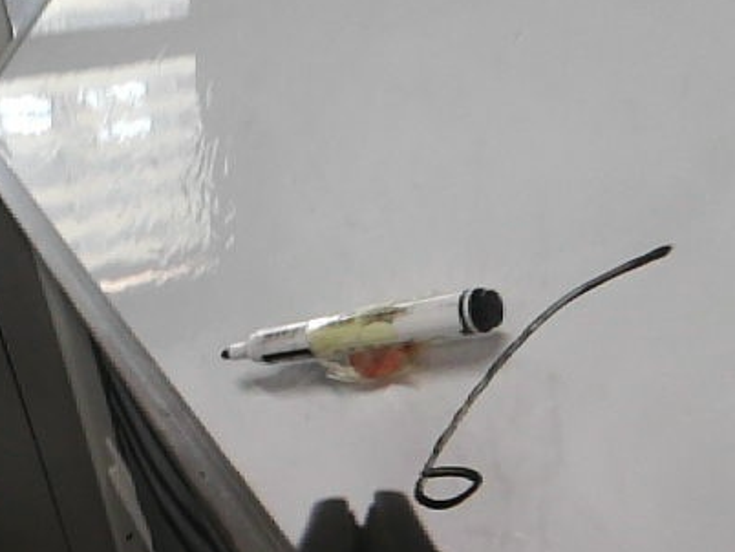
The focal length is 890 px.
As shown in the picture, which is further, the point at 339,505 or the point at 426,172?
the point at 426,172

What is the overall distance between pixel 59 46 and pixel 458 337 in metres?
0.582

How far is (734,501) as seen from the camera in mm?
235

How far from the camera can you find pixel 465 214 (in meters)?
0.349

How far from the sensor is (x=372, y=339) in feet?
1.052

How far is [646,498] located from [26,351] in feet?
3.086

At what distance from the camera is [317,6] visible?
19.55 inches

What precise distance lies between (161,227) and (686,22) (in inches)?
11.93

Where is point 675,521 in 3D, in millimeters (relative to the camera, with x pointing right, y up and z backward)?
(84, -67, -242)

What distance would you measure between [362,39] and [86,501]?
3.033ft

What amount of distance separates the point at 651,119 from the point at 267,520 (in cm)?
20.3

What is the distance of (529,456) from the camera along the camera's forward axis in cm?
28.2

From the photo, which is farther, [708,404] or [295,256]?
[295,256]

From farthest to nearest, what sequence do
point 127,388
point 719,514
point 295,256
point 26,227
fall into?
point 26,227 > point 127,388 > point 295,256 > point 719,514

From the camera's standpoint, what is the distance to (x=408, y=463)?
12.27 inches

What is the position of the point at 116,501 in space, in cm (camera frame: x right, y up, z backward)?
(-32.9, -29.5, -115.9)

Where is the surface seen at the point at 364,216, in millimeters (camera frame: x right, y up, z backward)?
(-1, 26, -390)

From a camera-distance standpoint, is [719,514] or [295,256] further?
[295,256]

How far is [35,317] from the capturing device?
104.7 cm

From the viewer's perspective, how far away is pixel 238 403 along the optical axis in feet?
1.274

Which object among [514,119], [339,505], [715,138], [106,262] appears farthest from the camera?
[106,262]

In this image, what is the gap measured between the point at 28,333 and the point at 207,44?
0.601 metres

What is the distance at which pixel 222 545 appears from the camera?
13.92 inches
